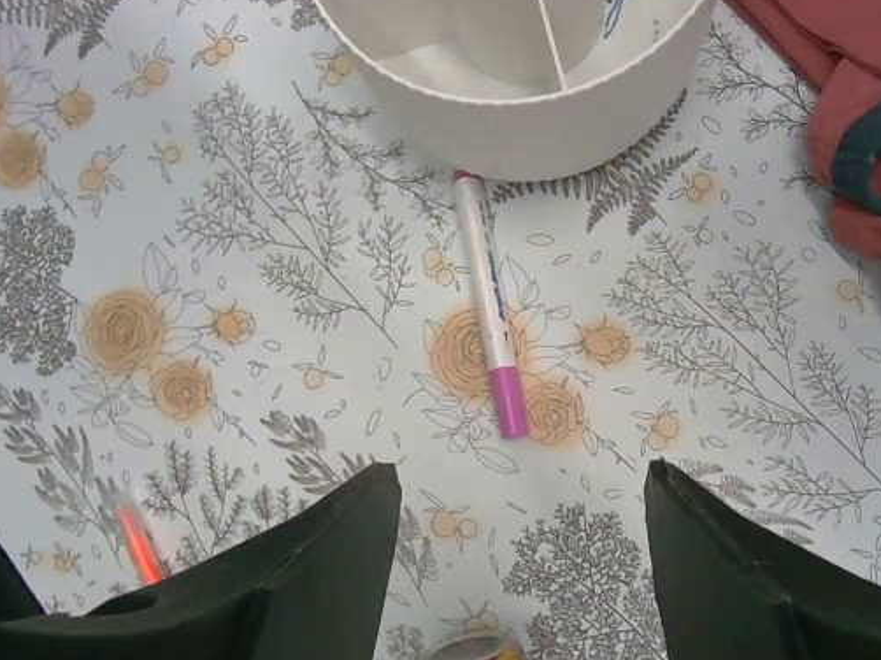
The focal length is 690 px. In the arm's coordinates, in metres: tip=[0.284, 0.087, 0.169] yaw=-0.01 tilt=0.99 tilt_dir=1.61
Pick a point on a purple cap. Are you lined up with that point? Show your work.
Purple cap: at (509, 401)
Going straight down, the gripper lands at: (553, 473)
Error right in the picture ~ -0.018 m
Error up in the picture ~ 0.031 m
Picture right, in the arm's axes = (cos(yaw), sin(yaw)) = (cos(-0.01), sin(-0.01)) = (1.000, -0.010)
Picture up, in the arm's axes = (-sin(yaw), cos(yaw)) = (0.010, 1.000)
Move = error right * picture right + error up * picture up = -0.018 * (1.000, -0.010) + 0.031 * (0.010, 1.000) = (-0.018, 0.031) m
New position = tip + move = (0.284, 0.087) + (-0.018, 0.031) = (0.266, 0.118) m
Distance to move = sqrt((-0.018)**2 + 0.031**2) = 0.036 m
Lined up (within 0.02 m)? 0.036 >= 0.02, so no
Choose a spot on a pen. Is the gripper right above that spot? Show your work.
Pen: at (474, 208)
Going straight down, the gripper lands at: (553, 473)
Error right in the picture ~ -0.033 m
Error up in the picture ~ 0.116 m
Picture right, in the arm's axes = (cos(yaw), sin(yaw)) = (cos(-0.01), sin(-0.01)) = (1.000, -0.010)
Picture up, in the arm's axes = (-sin(yaw), cos(yaw)) = (0.010, 1.000)
Move = error right * picture right + error up * picture up = -0.033 * (1.000, -0.010) + 0.116 * (0.010, 1.000) = (-0.032, 0.116) m
New position = tip + move = (0.284, 0.087) + (-0.032, 0.116) = (0.252, 0.203) m
Distance to move = sqrt((-0.032)**2 + 0.116**2) = 0.120 m
Lined up (within 0.02 m)? 0.120 >= 0.02, so no
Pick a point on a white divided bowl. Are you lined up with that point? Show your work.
White divided bowl: at (523, 71)
Going straight down, the gripper lands at: (553, 473)
Error right in the picture ~ -0.010 m
Error up in the picture ~ 0.161 m
Picture right, in the arm's axes = (cos(yaw), sin(yaw)) = (cos(-0.01), sin(-0.01)) = (1.000, -0.010)
Picture up, in the arm's axes = (-sin(yaw), cos(yaw)) = (0.010, 1.000)
Move = error right * picture right + error up * picture up = -0.010 * (1.000, -0.010) + 0.161 * (0.010, 1.000) = (-0.008, 0.161) m
New position = tip + move = (0.284, 0.087) + (-0.008, 0.161) = (0.276, 0.248) m
Distance to move = sqrt((-0.008)**2 + 0.161**2) = 0.161 m
Lined up (within 0.02 m)? 0.161 >= 0.02, so no
